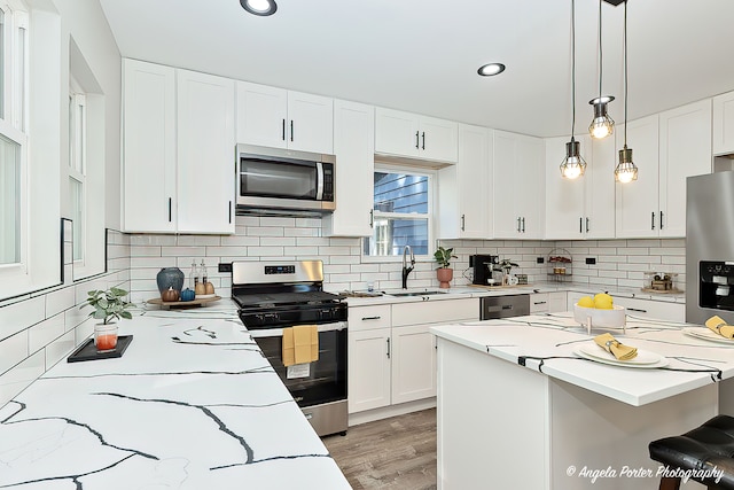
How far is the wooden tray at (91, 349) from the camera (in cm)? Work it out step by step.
Edges: (67, 361), (133, 336)
Physical size ≈ 24.2 cm
Size in pixels = √((133 − 67)² + (361 − 336)²) = 71 px
Focal length ≈ 380 px
Distance = focal length × physical size ÷ size in pixels = 380 × 24.2 ÷ 71 = 129.5 cm
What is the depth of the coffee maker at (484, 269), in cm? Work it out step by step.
Edges: (483, 254), (483, 285)
Physical size ≈ 31.5 cm
Size in pixels = 285 − 254 = 31 px
Distance = focal length × physical size ÷ size in pixels = 380 × 31.5 ÷ 31 = 386.1 cm
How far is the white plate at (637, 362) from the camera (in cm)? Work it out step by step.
Edges: (573, 350), (669, 363)
Physical size ≈ 32.7 cm
Size in pixels = √((669 − 573)² + (363 − 350)²) = 97 px
Distance = focal length × physical size ÷ size in pixels = 380 × 32.7 ÷ 97 = 128.1 cm
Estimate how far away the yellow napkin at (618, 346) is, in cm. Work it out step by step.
Edges: (594, 337), (634, 358)
Physical size ≈ 15.2 cm
Size in pixels = √((634 − 594)² + (358 − 337)²) = 45 px
Distance = focal length × physical size ÷ size in pixels = 380 × 15.2 ÷ 45 = 128.4 cm
